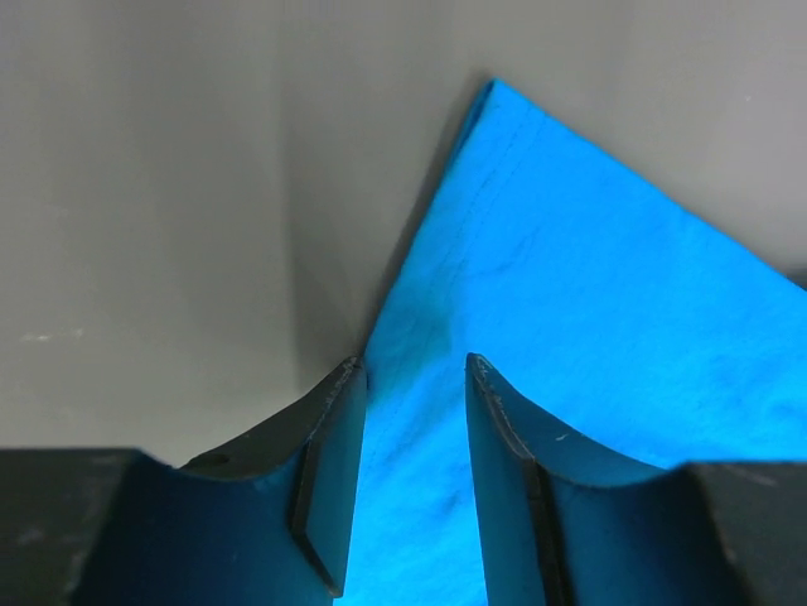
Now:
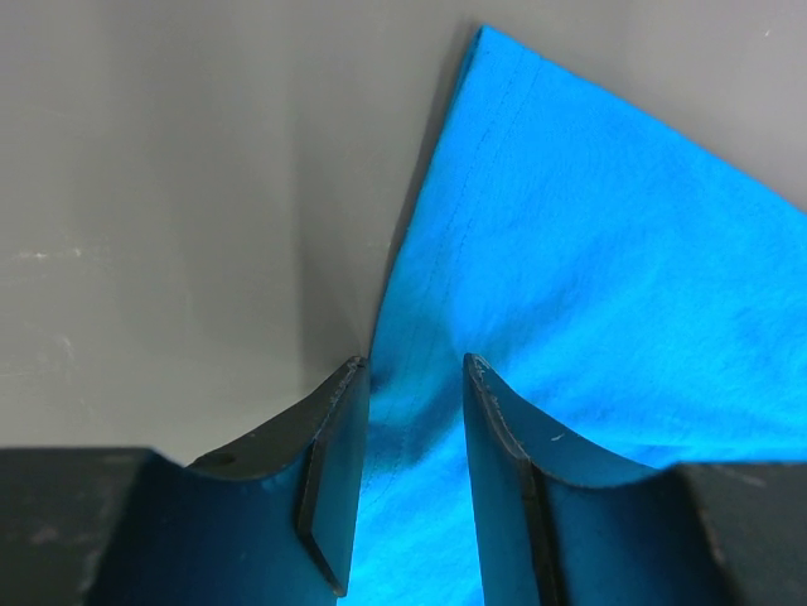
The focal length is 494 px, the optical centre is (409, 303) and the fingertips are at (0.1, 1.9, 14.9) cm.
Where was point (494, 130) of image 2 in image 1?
[495, 178]
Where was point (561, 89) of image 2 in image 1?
[562, 144]
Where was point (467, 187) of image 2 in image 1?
[463, 229]
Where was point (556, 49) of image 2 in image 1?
[560, 105]
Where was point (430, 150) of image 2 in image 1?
[431, 192]
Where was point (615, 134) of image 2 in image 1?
[610, 191]
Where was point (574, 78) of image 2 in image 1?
[574, 137]
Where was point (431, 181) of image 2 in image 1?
[429, 223]
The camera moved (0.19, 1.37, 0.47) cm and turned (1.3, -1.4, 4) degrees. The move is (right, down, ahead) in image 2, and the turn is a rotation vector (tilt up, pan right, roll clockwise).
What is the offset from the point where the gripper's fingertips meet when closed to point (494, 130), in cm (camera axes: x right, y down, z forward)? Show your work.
In image 1: (495, 178)
Lens distortion: small
Without the rotation = (495, 178) rotated by (-1.3, 1.4, -4) degrees = (498, 183)
Disparity in y = 183 - 130 = 53 px
Pixels from centre = 183 - 303 = -120 px
Depth = (focal length * move down - pixels from centre * move ahead) / disparity = (494 * 1.37 - (-120) * 0.47) / 53 = (676.78 - (-56.4)) / 53 = 733.18 / 53 = 13.8 cm
Right of the camera = (x - centre x) * depth / focal length = (494 - 409) * 13.8 / 494 = 2.4 cm
Down from the camera = (y - centre y) * depth / focal length = (130 - 303) * 13.8 / 494 = -4.8 cm
From the fingertips = (right, down, depth) - fingertips = (2.4, -4.8, 13.8) - (0.1, 1.9, 14.9) = (2.3, -6.7, -1.1) cm
Between the fingers? no
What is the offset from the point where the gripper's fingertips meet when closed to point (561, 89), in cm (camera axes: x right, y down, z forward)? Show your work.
In image 1: (562, 144)
Lens distortion: small
Without the rotation = (562, 144) rotated by (-1.3, 1.4, -4) degrees = (563, 144)
Disparity in y = 144 - 89 = 55 px
Pixels from centre = 144 - 303 = -159 px
Depth = (focal length * move down - pixels from centre * move ahead) / disparity = (494 * 1.37 - (-159) * 0.47) / 55 = (676.78 - (-74.73)) / 55 = 751.51 / 55 = 13.7 cm
Right of the camera = (x - centre x) * depth / focal length = (561 - 409) * 13.7 / 494 = 4.2 cm
Down from the camera = (y - centre y) * depth / focal length = (89 - 303) * 13.7 / 494 = -5.9 cm
From the fingertips = (right, down, depth) - fingertips = (4.2, -5.9, 13.7) - (0.1, 1.9, 14.9) = (4.1, -7.8, -1.2) cm
Between the fingers? no
